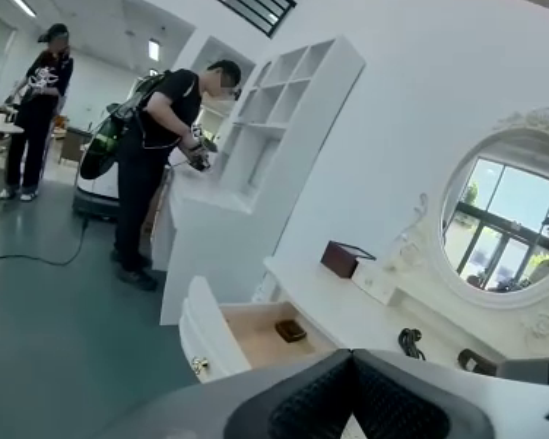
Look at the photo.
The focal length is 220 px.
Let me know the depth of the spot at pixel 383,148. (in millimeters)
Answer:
921 mm
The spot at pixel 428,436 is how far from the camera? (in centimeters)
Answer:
3.8 cm
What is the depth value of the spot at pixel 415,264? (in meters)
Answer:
0.643 m
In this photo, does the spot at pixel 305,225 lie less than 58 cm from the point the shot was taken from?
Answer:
no
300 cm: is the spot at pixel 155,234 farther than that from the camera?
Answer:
no
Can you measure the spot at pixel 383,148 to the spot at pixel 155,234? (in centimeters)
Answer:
166.0 cm
